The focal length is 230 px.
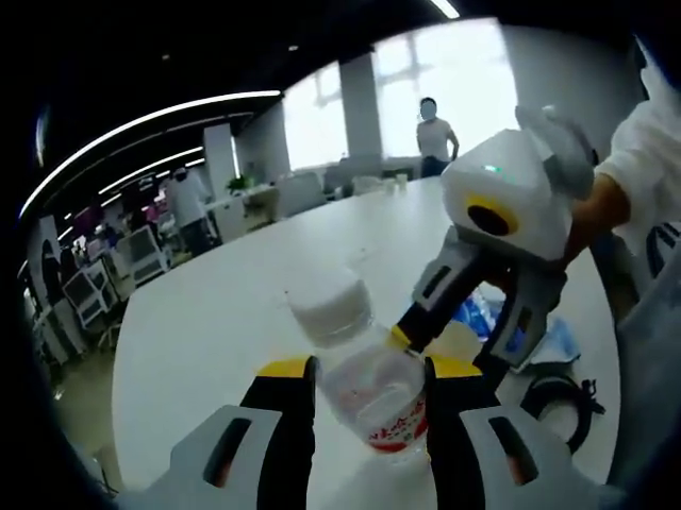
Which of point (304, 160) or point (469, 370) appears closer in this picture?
point (469, 370)

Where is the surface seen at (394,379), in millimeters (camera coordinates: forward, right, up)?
(90, 14, -52)

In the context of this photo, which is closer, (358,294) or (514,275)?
(358,294)

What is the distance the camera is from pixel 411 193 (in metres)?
1.18

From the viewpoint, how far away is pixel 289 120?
3.53 metres

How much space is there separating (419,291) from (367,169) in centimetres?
252.7

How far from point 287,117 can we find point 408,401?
15.414ft

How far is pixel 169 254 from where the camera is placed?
181.6 centimetres

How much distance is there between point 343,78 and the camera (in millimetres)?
2429

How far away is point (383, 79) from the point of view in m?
2.12

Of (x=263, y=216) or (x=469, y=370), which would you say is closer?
(x=469, y=370)

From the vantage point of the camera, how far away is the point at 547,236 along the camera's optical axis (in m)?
0.08

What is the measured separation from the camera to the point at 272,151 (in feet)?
13.72

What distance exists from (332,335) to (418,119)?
2745 mm

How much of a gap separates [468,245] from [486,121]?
2315 millimetres

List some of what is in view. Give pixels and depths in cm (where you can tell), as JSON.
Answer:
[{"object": "clear plastic bottle", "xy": [362, 374]}, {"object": "white cap", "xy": [330, 306], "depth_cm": 8.7}, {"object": "white desk", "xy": [234, 319], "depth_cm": 37.3}, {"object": "blue packet", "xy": [479, 317], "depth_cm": 27.6}]

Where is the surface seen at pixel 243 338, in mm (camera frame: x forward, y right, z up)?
(327, -201, -128)

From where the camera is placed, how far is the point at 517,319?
0.357 ft
